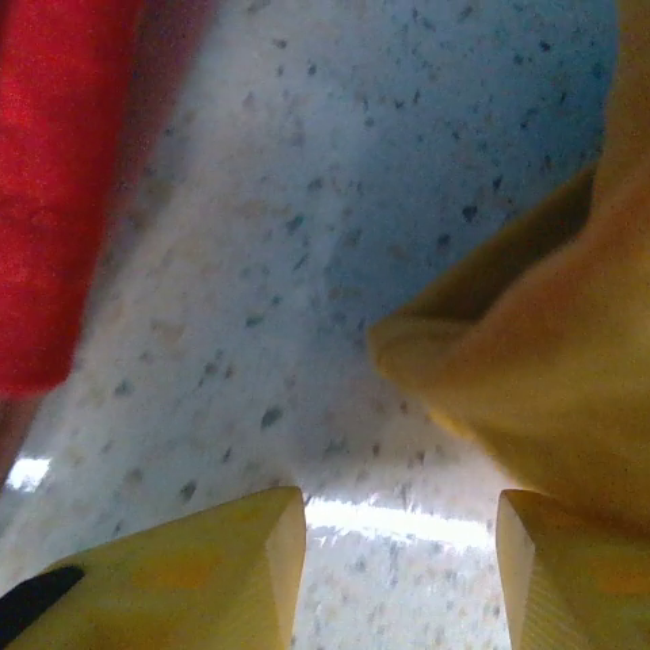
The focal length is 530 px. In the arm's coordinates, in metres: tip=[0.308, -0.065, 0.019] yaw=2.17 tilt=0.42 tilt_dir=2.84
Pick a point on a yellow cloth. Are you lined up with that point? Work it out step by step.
Yellow cloth: at (631, 362)
Spot straight below the gripper: (386, 495)
Error right in the image ~ 0.028 m
Error up in the image ~ 0.032 m
Image right, in the arm's axes = (cos(yaw), sin(yaw)) = (cos(2.17), sin(2.17)) = (-0.564, 0.826)
Image up, in the arm's axes = (-sin(yaw), cos(yaw)) = (-0.826, -0.564)
Move = error right * image right + error up * image up = 0.028 * (-0.564, 0.826) + 0.032 * (-0.826, -0.564) = (-0.042, 0.005) m
Goal = tip + move = (0.308, -0.065) + (-0.042, 0.005) = (0.266, -0.060) m
Distance to move = sqrt((-0.042)**2 + 0.005**2) = 0.042 m
Lined up (within 0.02 m)? 0.042 >= 0.02, so no
